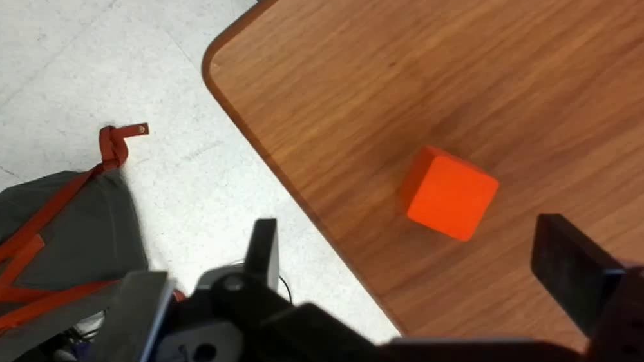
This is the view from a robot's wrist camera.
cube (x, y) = (454, 199)
